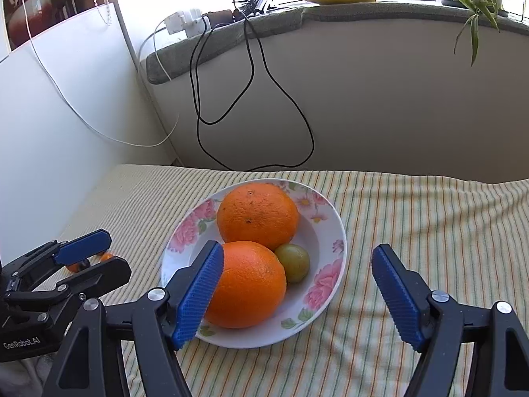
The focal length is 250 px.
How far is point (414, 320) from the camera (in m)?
0.063
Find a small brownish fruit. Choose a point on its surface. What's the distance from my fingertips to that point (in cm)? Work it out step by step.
Where the fingertips would meet: pixel (297, 250), depth: about 12.9 cm
Small brownish fruit: pixel (292, 262), depth: about 18.6 cm
Forward = object depth - fingertip depth = 18.6 - 12.9 = 5.7 cm
Right of the fingertips: about -0.3 cm
Down from the fingertips: about 2.6 cm
Total distance = sqrt(forward^2 + right^2 + down^2) = sqrt(5.7^2 + (-0.3)^2 + 2.6^2) = 6.3 cm
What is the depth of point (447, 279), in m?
0.170
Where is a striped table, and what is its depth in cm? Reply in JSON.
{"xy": [433, 233], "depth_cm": 20.6}
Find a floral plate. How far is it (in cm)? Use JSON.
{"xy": [327, 217], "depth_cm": 21.8}
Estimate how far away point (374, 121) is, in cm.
43.0
